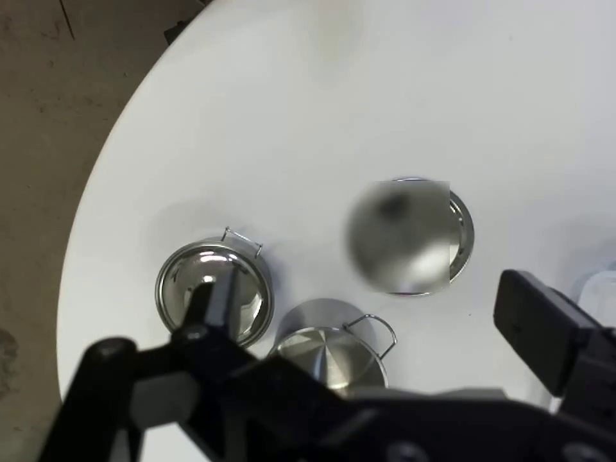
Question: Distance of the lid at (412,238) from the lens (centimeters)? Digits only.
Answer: 39.5

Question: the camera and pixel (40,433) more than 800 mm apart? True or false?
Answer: true

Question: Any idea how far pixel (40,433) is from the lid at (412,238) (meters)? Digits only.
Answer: 1.566

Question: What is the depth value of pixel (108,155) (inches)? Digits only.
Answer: 16.1

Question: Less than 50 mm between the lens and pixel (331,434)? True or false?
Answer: false

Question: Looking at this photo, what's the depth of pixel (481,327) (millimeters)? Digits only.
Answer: 406

